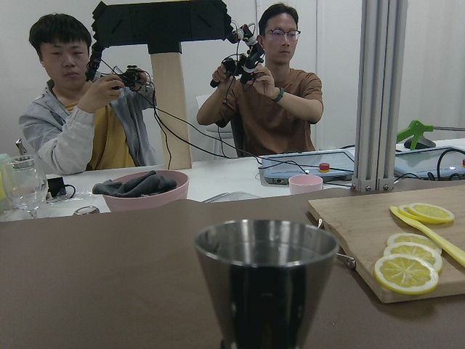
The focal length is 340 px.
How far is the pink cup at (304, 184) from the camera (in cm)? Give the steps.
Actual size ≈ 7.0 cm
Opposite edges: (289, 184), (322, 184)
Size in the image = 322 − 289 = 33 px
Distance from the camera = focal length × actual size / size in the image = 340 × 7.0 / 33 = 72.1 cm
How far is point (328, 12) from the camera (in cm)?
233.4
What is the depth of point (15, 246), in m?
0.499
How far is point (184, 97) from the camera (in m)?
1.144
